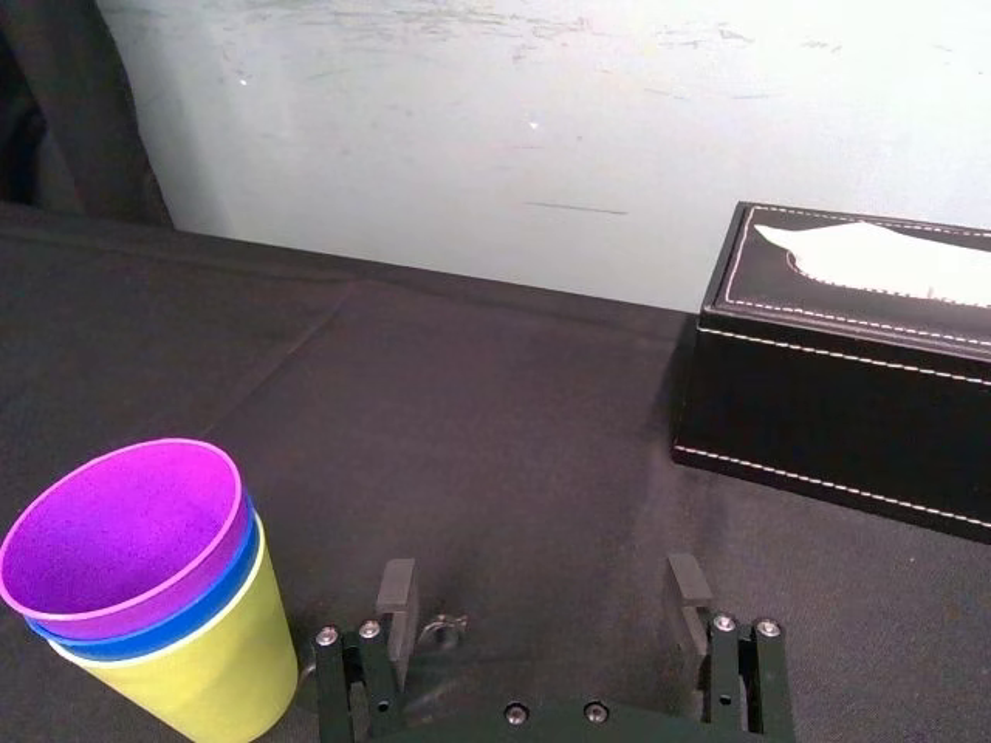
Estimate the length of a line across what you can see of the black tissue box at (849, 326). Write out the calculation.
Actual size ~ 14.2 cm
Opposite edges: (827, 500), (864, 216)
Size in the image = sqrt((864 - 827)**2 + (500 - 216)**2) = 286 px
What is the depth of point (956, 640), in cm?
24.1
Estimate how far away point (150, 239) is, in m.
0.57
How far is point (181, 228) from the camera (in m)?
1.00
